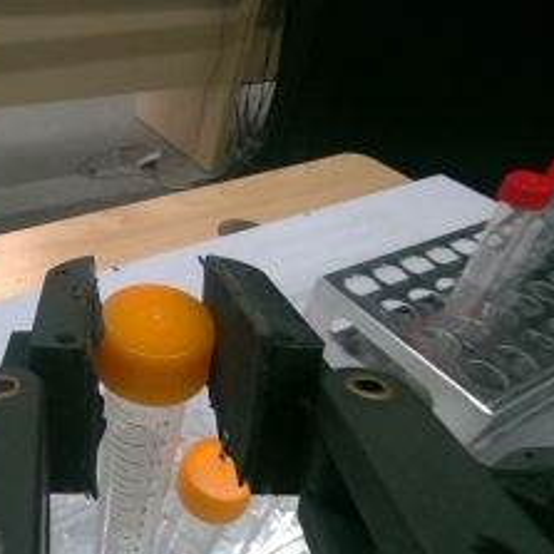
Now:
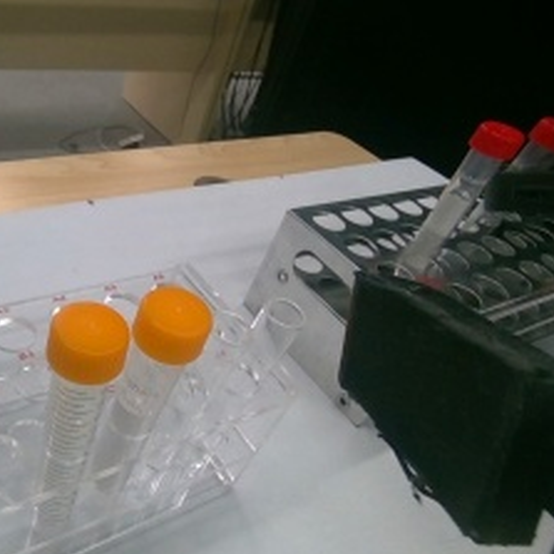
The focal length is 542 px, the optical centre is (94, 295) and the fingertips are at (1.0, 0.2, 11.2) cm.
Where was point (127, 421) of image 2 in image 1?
out of view
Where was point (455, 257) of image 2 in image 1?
[501, 311]
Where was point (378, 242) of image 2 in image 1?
[416, 298]
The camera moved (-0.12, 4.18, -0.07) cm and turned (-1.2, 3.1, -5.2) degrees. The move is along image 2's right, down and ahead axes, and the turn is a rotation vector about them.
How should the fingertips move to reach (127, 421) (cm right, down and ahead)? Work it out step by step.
Match in image 1: out of view, so can't triangulate
Depth by eye ~ 17.3 cm
Right of the camera = (x - centre x) * depth / focal length = (127 - 94) * 17.3 / 542 = 1.1 cm
Down from the camera = (y - centre y) * depth / focal length = (421 - 295) * 17.3 / 542 = 4.0 cm
Offset = (right, down, depth) - fingertips = (1.1, 4.0, 17.3) - (1.0, 0.2, 11.2) = (0.1, 3.8, 6.1) cm
Is that point where the fingertips would close? no
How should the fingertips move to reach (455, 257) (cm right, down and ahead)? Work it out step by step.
Match in image 1: (501, 311)
Lens distortion: small
Corrected for the turn = (501, 311) rotated by (1.2, -3.1, 5.2) degrees = (454, 333)
Parallax in y = 333 - 257 = 76 px
Pixels from centre = 333 - 295 = 38 px
Depth = (focal length * move down - pixels from centre * move ahead) / parallax = (542 * 4.18 - 38 * (-0.07)) / 76 = (2265.56 - (-2.66)) / 76 = 2268.22 / 76 = 29.8 cm
Right of the camera ~ 20.1 cm
Down from the camera ~ -2.2 cm
Offset = (right, down, depth) - fingertips = (20.1, -2.2, 29.8) - (1.0, 0.2, 11.2) = (19.1, -2.4, 18.6) cm
Is that point where the fingertips would close? no
